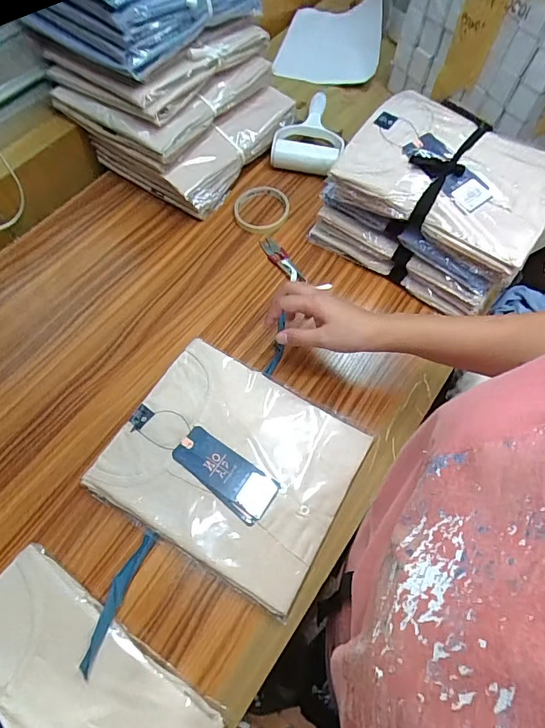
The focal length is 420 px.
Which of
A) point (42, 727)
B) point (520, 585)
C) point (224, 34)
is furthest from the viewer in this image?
point (224, 34)

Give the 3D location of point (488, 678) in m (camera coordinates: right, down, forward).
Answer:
(0.083, 0.121, 0.164)

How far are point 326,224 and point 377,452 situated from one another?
1.076ft

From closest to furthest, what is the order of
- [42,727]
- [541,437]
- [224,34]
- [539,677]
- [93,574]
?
[539,677]
[541,437]
[42,727]
[93,574]
[224,34]

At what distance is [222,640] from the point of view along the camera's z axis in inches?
16.51

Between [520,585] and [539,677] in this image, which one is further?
[520,585]

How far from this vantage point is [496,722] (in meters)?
0.153

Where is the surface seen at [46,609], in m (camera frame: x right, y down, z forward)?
(-0.216, 0.235, 0.406)

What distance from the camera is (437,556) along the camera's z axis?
229 millimetres

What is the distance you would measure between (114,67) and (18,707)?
67.1 centimetres

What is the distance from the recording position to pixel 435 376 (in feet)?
1.813

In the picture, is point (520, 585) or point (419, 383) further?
point (419, 383)

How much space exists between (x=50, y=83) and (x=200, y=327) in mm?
416

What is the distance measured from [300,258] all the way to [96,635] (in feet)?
1.675

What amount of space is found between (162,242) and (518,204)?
1.530ft

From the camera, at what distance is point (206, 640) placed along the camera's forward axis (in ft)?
1.372

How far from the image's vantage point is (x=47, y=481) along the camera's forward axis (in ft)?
1.583

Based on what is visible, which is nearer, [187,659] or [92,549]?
[187,659]

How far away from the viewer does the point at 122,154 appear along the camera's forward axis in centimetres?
62.1

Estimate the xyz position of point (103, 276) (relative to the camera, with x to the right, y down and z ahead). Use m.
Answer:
(-0.237, -0.123, 0.596)

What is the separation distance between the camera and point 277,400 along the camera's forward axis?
0.511 metres

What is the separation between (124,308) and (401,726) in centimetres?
52.5

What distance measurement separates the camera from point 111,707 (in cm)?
37.4
